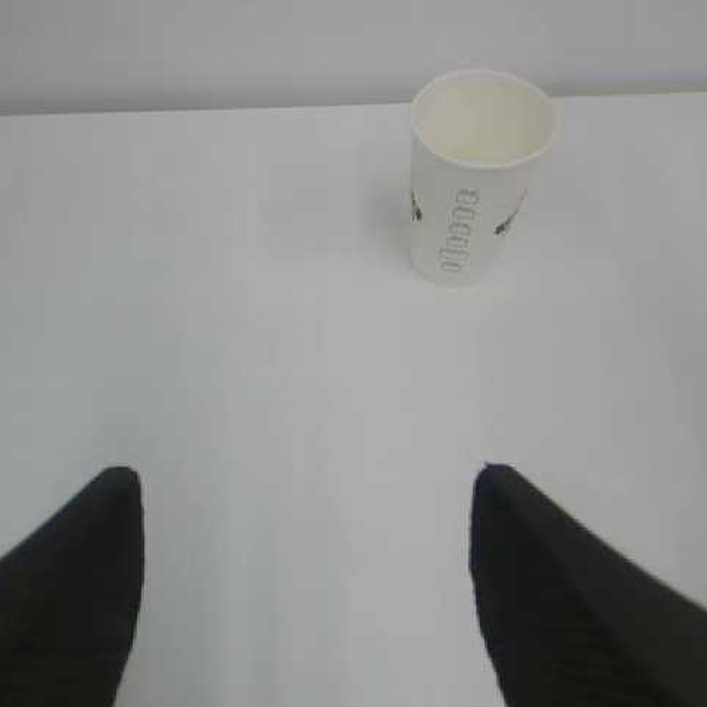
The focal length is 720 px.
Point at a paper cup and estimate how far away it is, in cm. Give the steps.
Location: (480, 124)
Opposite edges: (483, 71), (483, 274)
Span in pixels = 274 − 71 = 203 px
Actual span ≈ 12.8 cm
Distance = focal length × actual span ÷ span in pixels = 720 × 12.8 ÷ 203 = 45.4 cm
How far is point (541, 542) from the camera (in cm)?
9.0
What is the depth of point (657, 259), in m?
0.504
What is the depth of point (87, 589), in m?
0.090
